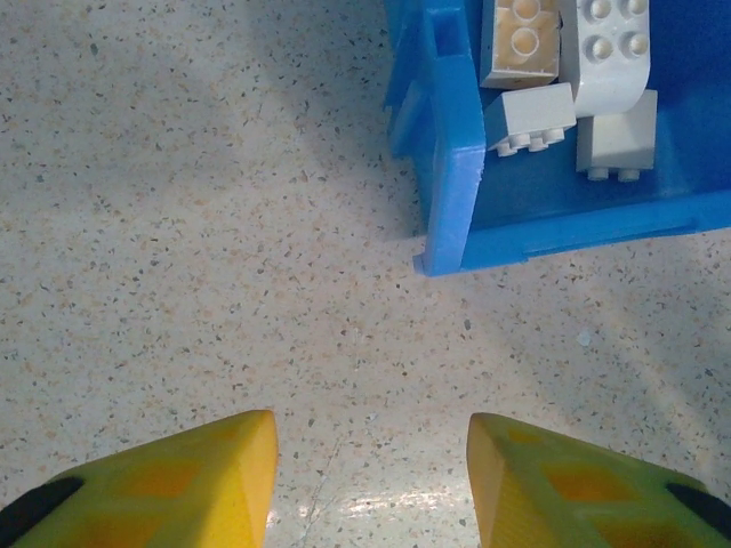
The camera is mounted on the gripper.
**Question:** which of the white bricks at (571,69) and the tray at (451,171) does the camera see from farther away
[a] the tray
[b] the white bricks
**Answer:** b

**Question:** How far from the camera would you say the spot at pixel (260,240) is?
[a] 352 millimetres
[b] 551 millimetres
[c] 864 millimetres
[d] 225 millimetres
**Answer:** d

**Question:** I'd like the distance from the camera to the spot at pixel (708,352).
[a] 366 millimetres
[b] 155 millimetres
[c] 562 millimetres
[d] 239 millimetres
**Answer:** d

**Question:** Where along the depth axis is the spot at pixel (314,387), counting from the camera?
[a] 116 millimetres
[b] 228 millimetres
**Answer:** b

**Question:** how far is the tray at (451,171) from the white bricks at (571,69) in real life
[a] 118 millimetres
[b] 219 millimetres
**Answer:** a

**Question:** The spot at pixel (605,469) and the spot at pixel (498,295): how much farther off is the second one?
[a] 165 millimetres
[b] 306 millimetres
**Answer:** a

